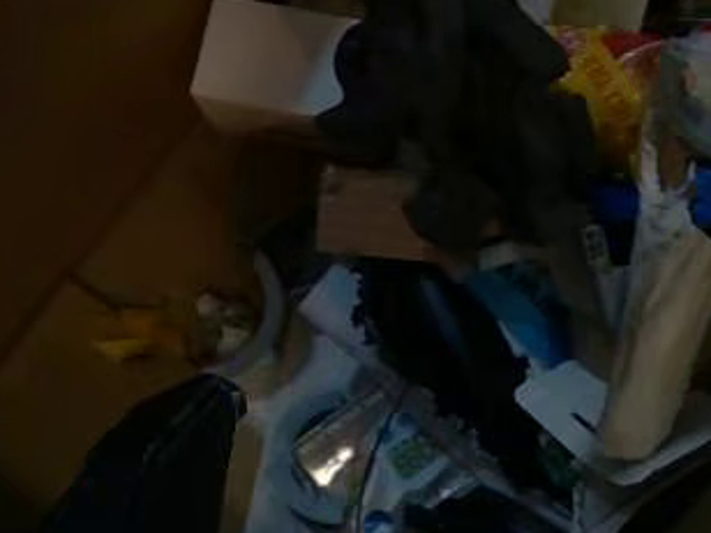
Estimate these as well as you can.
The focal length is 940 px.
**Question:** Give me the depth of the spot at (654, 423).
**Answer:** It's roughly 314 millimeters from the lens.

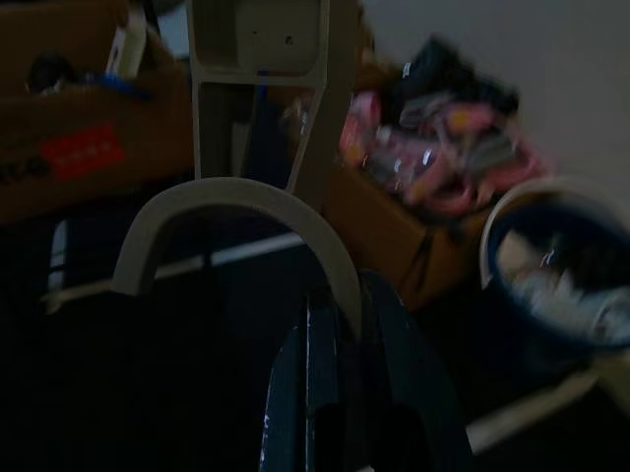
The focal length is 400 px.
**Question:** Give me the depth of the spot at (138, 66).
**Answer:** It's roughly 696 millimeters from the lens.

